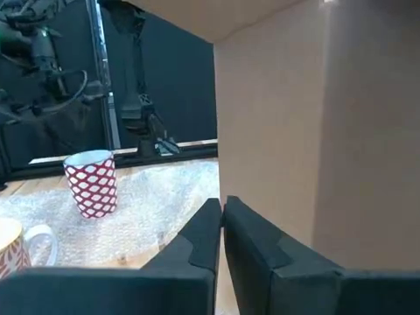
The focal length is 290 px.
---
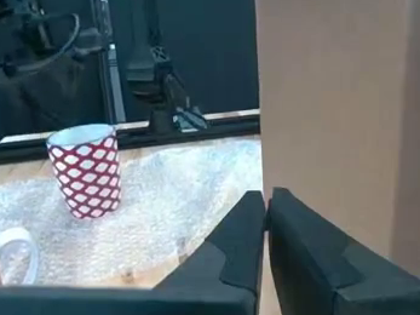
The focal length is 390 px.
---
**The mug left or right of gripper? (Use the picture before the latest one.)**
left

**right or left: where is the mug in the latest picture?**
left

